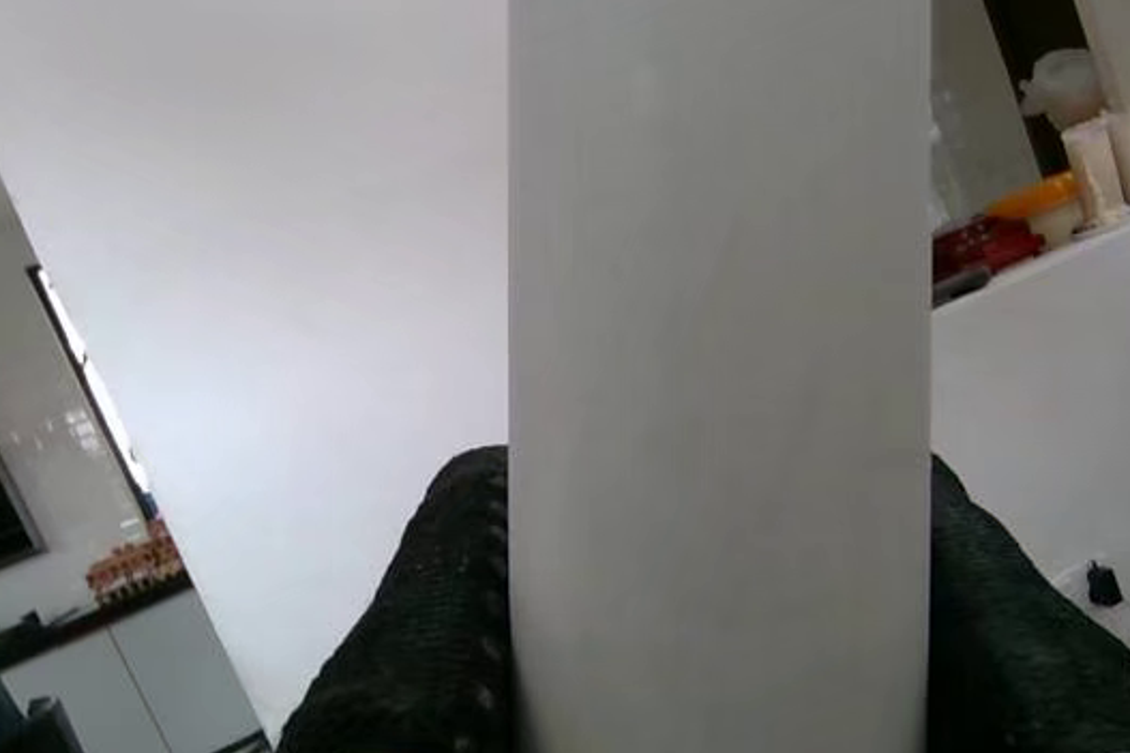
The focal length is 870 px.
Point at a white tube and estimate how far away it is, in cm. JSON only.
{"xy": [721, 458], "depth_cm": 5.7}
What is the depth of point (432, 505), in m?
0.079
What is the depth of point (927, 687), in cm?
6.4
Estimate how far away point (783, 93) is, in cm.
5.6
